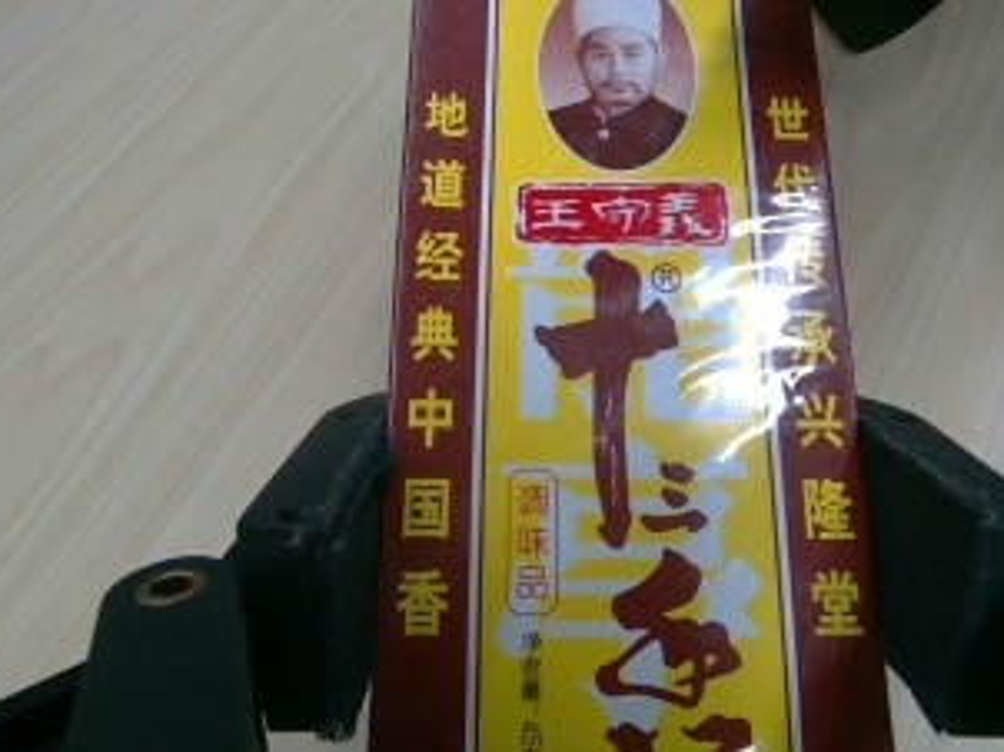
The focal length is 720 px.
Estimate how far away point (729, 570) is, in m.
0.076
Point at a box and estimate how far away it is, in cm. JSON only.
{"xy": [633, 630], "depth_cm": 7.4}
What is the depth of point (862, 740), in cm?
7.2
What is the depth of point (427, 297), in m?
0.083
